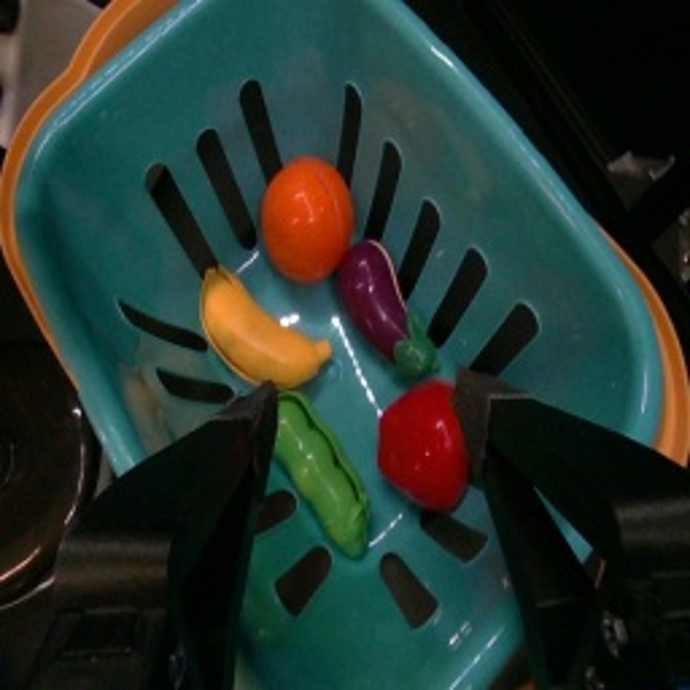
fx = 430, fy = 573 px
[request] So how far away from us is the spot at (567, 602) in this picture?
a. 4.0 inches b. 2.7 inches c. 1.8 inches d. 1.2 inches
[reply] a. 4.0 inches
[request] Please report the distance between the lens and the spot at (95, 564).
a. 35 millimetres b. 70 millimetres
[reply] b. 70 millimetres
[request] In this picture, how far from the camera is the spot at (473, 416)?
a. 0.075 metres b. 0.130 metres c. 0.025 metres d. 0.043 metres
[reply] b. 0.130 metres
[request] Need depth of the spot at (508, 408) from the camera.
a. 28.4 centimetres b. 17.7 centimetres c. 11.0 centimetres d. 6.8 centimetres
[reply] c. 11.0 centimetres
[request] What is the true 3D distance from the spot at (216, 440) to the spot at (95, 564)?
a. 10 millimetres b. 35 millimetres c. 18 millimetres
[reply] b. 35 millimetres
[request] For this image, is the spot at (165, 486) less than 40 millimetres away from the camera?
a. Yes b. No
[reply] b. No
